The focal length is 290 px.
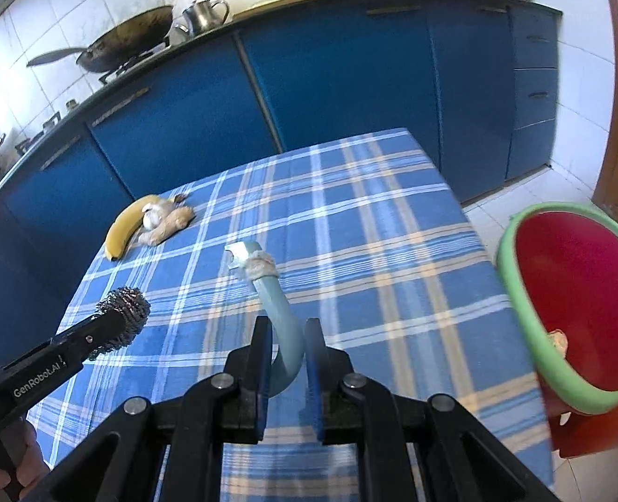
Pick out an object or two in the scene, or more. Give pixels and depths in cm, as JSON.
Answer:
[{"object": "light blue worn brush", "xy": [272, 298], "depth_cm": 11.4}]

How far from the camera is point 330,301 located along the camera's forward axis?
9.00 inches

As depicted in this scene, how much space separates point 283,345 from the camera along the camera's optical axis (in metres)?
0.111

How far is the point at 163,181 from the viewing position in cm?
60.0

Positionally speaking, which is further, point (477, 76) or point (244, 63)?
point (477, 76)

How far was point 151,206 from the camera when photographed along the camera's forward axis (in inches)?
14.84

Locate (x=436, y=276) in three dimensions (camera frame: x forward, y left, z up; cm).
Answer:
(21.6, -10.4, -2.1)

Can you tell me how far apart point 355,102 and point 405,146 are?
324 mm

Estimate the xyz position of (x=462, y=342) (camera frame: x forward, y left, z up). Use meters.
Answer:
(0.174, -0.109, -0.063)

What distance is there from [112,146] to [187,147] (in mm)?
180

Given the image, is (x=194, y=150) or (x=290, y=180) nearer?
(x=290, y=180)

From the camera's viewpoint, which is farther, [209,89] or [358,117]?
[358,117]

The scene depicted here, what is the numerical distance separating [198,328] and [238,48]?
539 mm

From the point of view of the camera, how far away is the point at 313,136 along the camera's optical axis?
0.645 meters

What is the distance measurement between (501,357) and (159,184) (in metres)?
0.700

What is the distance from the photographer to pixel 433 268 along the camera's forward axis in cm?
22.2

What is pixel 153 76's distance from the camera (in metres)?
0.444

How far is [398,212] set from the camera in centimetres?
27.7
